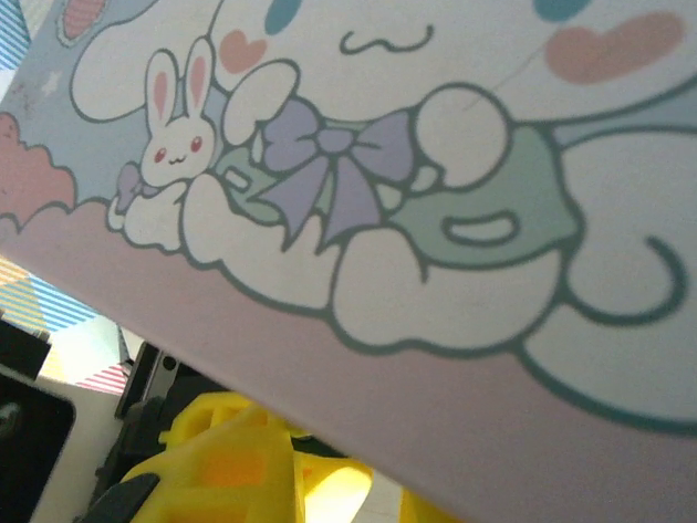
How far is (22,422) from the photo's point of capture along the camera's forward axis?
0.12 m

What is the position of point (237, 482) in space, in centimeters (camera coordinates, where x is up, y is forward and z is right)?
(-3.2, 6.2, -1.6)

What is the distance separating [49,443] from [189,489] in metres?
0.10

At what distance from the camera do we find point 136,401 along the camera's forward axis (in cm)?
17.2

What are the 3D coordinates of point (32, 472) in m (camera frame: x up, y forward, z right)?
(-0.061, 0.122, -0.091)

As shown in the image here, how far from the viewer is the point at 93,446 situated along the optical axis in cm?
15.5

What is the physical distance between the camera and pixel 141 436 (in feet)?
0.48

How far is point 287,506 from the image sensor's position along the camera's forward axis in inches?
2.27

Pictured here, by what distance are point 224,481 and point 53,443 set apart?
4.01 inches

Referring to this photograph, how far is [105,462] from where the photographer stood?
155 millimetres

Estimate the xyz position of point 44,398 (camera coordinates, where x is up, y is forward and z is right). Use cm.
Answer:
(-4.2, 12.9, -9.2)

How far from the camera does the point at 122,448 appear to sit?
0.494ft

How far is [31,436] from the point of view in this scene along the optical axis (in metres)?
0.12

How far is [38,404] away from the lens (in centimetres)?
12.7

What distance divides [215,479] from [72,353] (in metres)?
0.70

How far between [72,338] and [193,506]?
0.70 m
